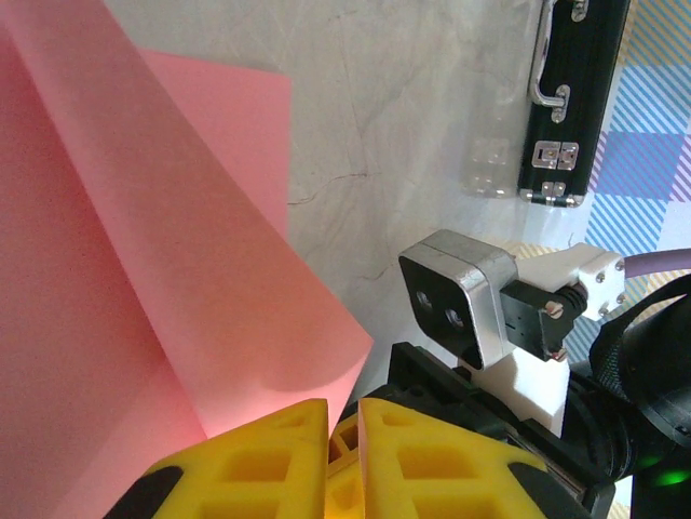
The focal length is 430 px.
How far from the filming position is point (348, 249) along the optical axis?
0.567ft

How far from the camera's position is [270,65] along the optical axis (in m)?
0.116

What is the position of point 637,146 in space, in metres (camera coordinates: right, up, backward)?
(0.406, 0.156, -0.571)

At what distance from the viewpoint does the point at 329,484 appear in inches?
5.70

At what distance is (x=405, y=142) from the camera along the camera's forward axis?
0.200 meters

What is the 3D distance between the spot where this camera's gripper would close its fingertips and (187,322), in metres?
0.043

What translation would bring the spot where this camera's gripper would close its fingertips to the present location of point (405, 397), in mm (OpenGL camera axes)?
(27, -21, -83)

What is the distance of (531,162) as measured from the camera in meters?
0.448

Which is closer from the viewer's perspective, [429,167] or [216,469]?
[216,469]

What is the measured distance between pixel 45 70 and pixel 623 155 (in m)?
0.683

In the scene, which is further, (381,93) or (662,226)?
(662,226)

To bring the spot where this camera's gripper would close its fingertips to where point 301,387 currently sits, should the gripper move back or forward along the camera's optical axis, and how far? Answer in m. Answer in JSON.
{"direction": "forward", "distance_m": 0.030}

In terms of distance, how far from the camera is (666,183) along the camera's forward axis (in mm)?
558

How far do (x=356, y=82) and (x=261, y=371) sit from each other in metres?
0.106

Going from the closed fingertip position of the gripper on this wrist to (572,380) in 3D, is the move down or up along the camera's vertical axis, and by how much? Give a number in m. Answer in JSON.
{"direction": "down", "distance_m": 0.022}

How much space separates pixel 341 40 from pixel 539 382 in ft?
0.457

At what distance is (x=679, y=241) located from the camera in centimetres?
55.4

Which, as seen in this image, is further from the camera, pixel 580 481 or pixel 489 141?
pixel 489 141

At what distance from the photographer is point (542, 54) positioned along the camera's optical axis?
40.4 cm

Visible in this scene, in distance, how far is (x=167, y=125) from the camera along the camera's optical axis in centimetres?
8.9

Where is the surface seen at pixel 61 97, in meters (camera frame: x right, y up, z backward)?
(-0.048, 0.028, -0.073)

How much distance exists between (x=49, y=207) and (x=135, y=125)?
22mm

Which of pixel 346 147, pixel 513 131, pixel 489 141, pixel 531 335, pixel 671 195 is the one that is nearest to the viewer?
pixel 531 335

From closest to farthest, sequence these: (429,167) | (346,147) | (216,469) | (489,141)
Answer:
(216,469)
(346,147)
(429,167)
(489,141)

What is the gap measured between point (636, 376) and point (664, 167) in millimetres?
519

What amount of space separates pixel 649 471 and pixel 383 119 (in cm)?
21.0

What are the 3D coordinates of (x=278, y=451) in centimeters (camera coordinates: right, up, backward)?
(-1.0, -3.2, -7.0)
